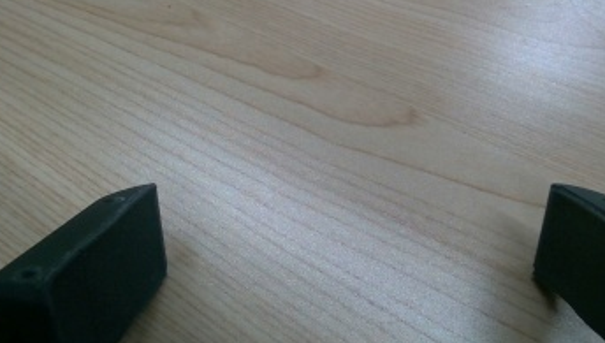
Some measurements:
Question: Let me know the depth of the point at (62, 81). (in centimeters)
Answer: 12.7 centimeters

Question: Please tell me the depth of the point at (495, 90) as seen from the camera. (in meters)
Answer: 0.119 meters

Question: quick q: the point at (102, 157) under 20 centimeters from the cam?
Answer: Yes

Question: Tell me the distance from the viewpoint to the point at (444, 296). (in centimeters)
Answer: 9.2 centimeters

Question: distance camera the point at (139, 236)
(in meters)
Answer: 0.077 meters

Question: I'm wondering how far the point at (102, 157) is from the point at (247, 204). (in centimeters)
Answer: 4.6 centimeters

